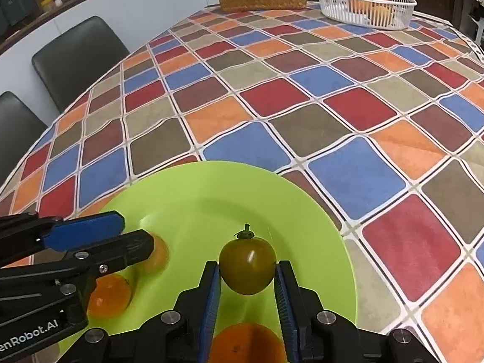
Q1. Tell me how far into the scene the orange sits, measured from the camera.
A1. 11.0 centimeters

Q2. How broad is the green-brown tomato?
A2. 2.7 centimeters

